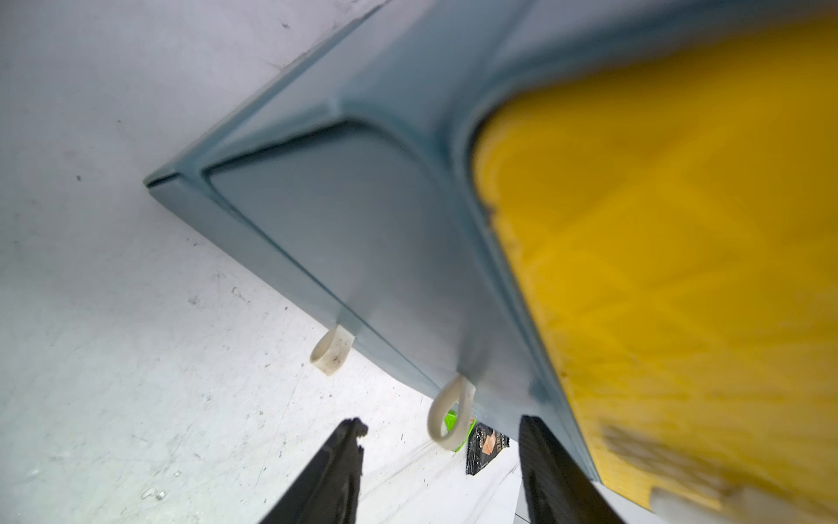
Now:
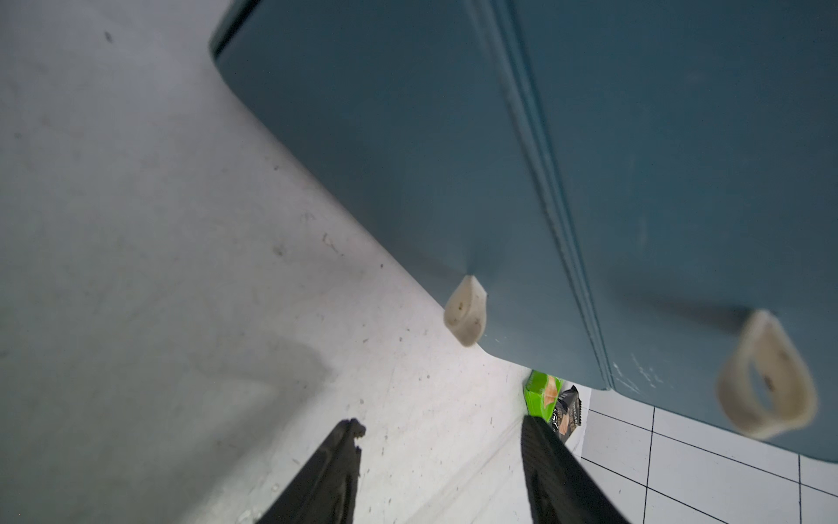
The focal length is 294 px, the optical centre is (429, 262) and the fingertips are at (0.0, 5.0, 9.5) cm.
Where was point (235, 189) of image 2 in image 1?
[160, 261]
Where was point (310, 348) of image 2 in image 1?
[216, 370]
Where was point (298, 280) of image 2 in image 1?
[208, 321]
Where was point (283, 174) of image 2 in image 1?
[200, 248]
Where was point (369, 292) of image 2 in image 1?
[273, 328]
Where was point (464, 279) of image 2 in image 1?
[334, 326]
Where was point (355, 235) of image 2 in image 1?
[261, 286]
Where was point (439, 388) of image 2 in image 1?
[342, 405]
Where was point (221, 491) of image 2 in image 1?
[131, 472]
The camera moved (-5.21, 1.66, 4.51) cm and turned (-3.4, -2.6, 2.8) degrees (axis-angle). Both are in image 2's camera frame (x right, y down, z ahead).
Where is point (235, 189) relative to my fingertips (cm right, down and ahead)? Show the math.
In image 1: (160, 261)
Lens distortion: small
Corrected for the turn = (160, 261) rotated by (3.4, 2.6, -2.8) degrees = (183, 256)
Disparity in y = 256 - 189 = 67 px
Pixels from centre = 256 - 262 = -6 px
Depth = (focal length * move down - pixels from centre * move ahead) / disparity = (294 * 1.66 - (-6) * 4.51) / 67 = (488.04 - (-27.06)) / 67 = 515.1 / 67 = 7.7 cm
Right of the camera = (x - centre x) * depth / focal length = (235 - 429) * 7.7 / 294 = -5.1 cm
Down from the camera = (y - centre y) * depth / focal length = (189 - 262) * 7.7 / 294 = -1.9 cm
From the fingertips = (right, down, depth) - fingertips = (-5.1, -1.9, 7.7) - (0.0, 5.0, 9.5) = (-5.1, -6.9, -1.8) cm
Would the fingertips close on that exact spot? no
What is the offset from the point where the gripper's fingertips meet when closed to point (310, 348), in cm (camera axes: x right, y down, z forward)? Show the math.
In image 1: (216, 370)
Lens distortion: small
Corrected for the turn = (216, 370) rotated by (3.4, 2.6, -2.8) degrees = (244, 357)
Disparity in x = 244 - 310 = -66 px
Pixels from centre = 244 - 429 = -185 px
Depth = (focal length * move right - pixels from centre * move ahead) / disparity = (294 * (-5.21) - (-185) * 4.51) / (-66) = (-1531.74 - (-834.35)) / (-66) = -697.39 / (-66) = 10.6 cm
Right of the camera: about -4.2 cm
Down from the camera: about 2.9 cm
From the fingertips = (right, down, depth) - fingertips = (-4.2, 2.9, 10.6) - (0.0, 5.0, 9.5) = (-4.2, -2.1, 1.1) cm
Would the fingertips close on that exact spot? no
